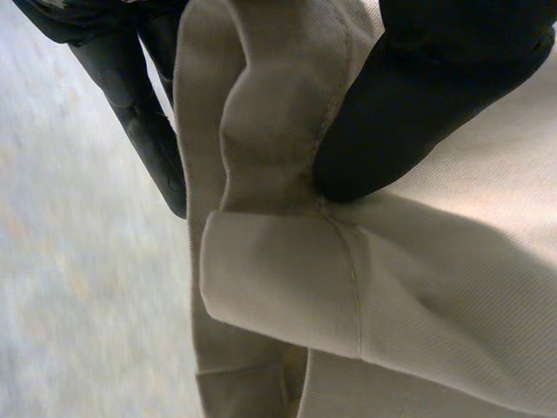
How far back from the lens is point (x=162, y=360)? Answer in a sentence.
The camera's distance to point (x=162, y=360) comes out to 26.4 in.
how far point (x=162, y=360) from point (x=36, y=329)
Answer in a sentence.
The straight-line distance between point (x=162, y=360) and point (x=36, y=329) is 9.1 in.
I'd like the distance from the camera to point (x=10, y=153). Answer in a sentence.
From the look of it, point (x=10, y=153) is 25.6 in from the camera.
How far away does point (x=43, y=325) sit from the point where this was shot? Answer in a sentence.
Point (x=43, y=325) appears at a camera distance of 24.5 in.
